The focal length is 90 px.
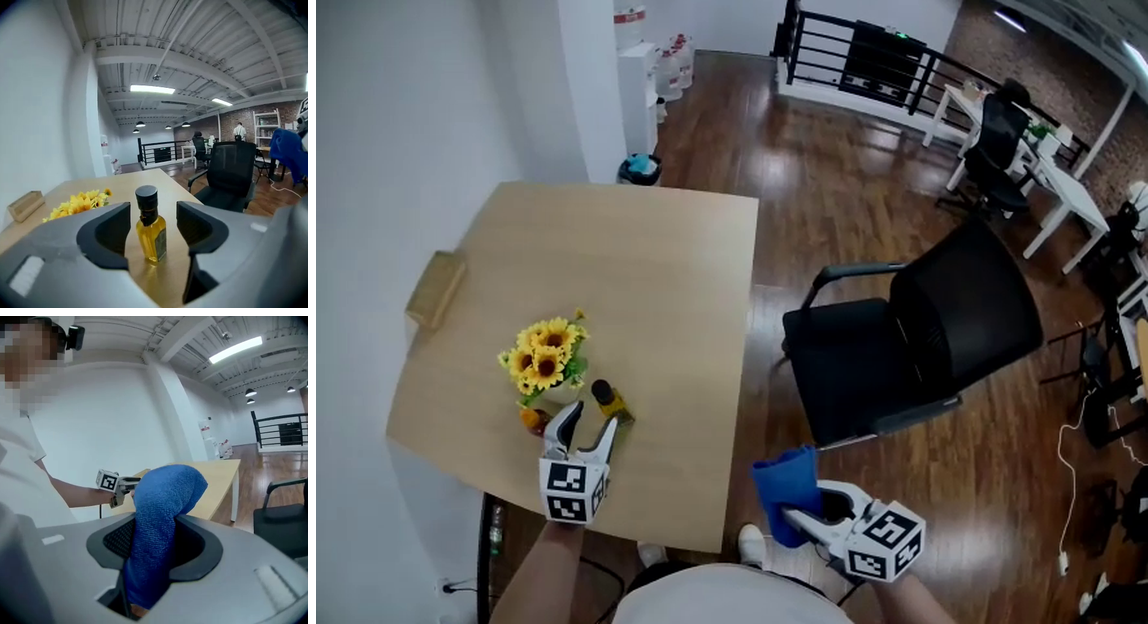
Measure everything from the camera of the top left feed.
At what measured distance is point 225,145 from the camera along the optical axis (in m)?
0.88

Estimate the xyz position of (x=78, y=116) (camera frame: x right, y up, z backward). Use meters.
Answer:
(-0.945, 0.474, -0.895)

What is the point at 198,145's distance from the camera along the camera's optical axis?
2587 mm

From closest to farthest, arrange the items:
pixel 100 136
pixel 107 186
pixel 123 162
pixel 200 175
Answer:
pixel 107 186, pixel 200 175, pixel 100 136, pixel 123 162

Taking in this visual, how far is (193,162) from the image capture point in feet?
12.05

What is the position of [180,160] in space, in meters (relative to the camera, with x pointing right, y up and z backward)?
(1.147, -0.302, -3.901)

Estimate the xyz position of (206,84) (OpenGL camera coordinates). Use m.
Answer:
(1.840, 2.432, -2.466)

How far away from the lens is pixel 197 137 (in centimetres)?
263.1

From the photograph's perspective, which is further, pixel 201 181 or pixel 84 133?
pixel 201 181

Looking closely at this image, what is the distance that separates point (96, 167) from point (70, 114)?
0.80 m

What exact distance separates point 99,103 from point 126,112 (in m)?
2.38

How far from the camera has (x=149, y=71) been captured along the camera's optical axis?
1.98 m

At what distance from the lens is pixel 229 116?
354.9 cm

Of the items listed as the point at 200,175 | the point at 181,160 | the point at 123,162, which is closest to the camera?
the point at 200,175

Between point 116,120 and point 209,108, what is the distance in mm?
5220

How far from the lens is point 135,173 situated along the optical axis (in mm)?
811

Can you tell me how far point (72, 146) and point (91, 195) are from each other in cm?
110.0

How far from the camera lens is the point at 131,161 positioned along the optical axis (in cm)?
504.1

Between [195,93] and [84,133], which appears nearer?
[84,133]

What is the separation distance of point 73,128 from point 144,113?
4277mm

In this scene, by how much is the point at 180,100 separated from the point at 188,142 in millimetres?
1860

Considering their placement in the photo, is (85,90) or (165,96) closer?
(85,90)

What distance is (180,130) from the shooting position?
236.20 inches
